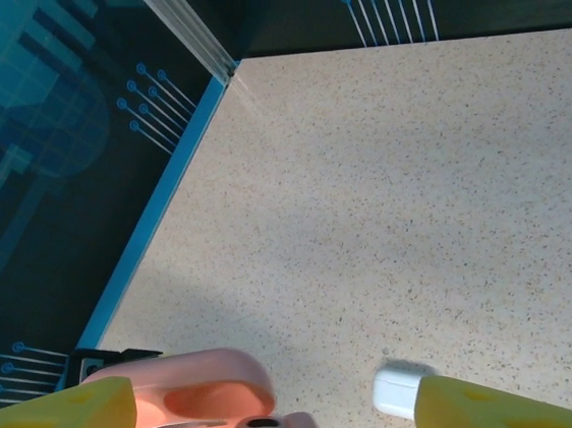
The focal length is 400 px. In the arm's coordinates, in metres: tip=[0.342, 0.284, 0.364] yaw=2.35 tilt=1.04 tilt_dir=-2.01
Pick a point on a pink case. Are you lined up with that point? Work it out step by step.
Pink case: at (190, 391)
Where the gripper would land if lowered straight down: (282, 397)
Gap right in the picture: about -0.022 m
Gap up in the picture: about 0.002 m
Picture right, in the arm's axes = (cos(yaw), sin(yaw)) = (cos(2.35), sin(2.35)) = (-0.703, 0.711)
Picture up, in the arm's axes = (-sin(yaw), cos(yaw)) = (-0.711, -0.703)
Move = gap right * picture right + gap up * picture up = -0.022 * (-0.703, 0.711) + 0.002 * (-0.711, -0.703) = (0.014, -0.017) m
New position = tip + move = (0.342, 0.284) + (0.014, -0.017) = (0.356, 0.267) m
Length of the move = sqrt(0.014^2 + (-0.017)^2) = 0.022 m
Lined up (within 0.02 m)? 0.022 >= 0.02, so no
